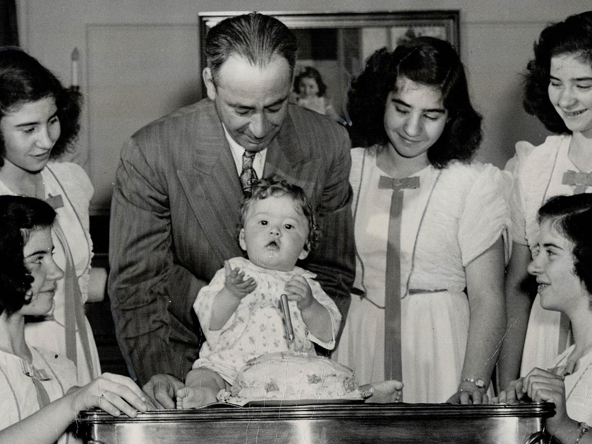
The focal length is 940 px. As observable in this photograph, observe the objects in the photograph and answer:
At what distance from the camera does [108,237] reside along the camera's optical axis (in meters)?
3.15

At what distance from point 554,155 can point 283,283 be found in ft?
3.43

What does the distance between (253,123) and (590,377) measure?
1311 mm

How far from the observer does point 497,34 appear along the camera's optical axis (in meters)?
3.28

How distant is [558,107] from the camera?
3161mm

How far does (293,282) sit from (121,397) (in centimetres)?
75

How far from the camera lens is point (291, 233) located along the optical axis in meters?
2.94

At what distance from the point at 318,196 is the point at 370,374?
62 cm

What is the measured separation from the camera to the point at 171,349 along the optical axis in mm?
3082

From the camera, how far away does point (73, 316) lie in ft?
10.2

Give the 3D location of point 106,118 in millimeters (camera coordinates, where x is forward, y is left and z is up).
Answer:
(3205, 647, 351)

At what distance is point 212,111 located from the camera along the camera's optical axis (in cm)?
312

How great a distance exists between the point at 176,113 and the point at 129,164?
234 millimetres

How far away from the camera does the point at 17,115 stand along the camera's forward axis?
3.05 meters

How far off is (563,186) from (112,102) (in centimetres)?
155

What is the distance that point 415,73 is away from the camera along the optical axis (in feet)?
10.4

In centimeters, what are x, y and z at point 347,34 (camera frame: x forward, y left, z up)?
(334, -18, 67)

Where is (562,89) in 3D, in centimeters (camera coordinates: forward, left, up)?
(314, -89, 45)
